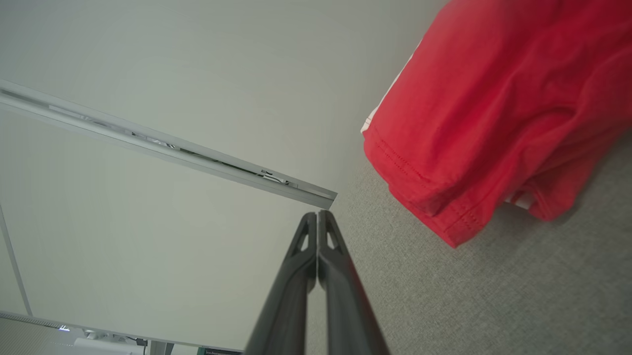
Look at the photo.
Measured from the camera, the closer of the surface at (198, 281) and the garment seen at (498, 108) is the garment seen at (498, 108).
